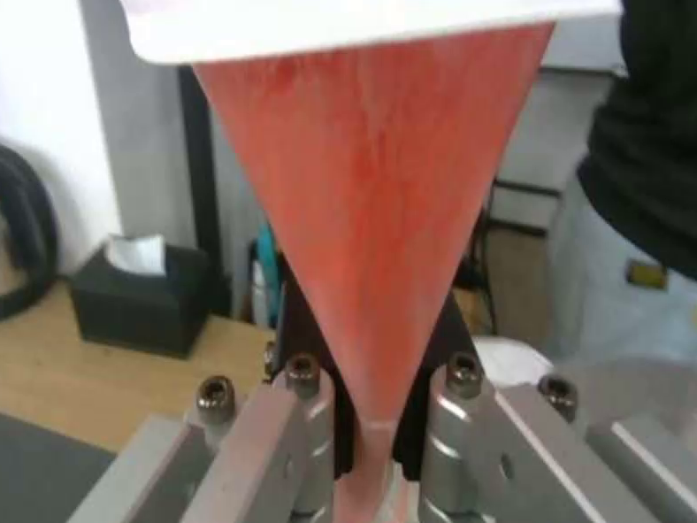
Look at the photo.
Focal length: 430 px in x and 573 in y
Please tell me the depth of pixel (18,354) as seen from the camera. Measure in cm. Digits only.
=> 73.0
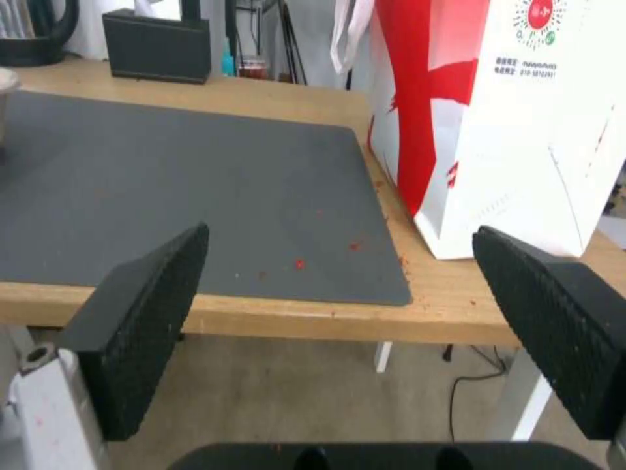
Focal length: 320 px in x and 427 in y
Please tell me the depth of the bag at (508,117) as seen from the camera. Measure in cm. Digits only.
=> 29.5
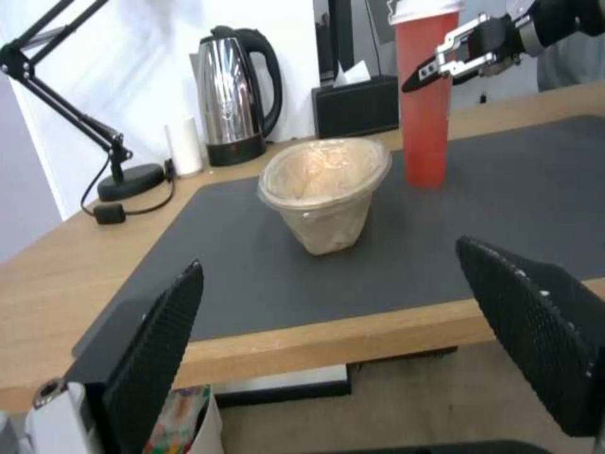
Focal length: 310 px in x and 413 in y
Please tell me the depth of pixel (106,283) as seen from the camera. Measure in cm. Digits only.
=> 35.1
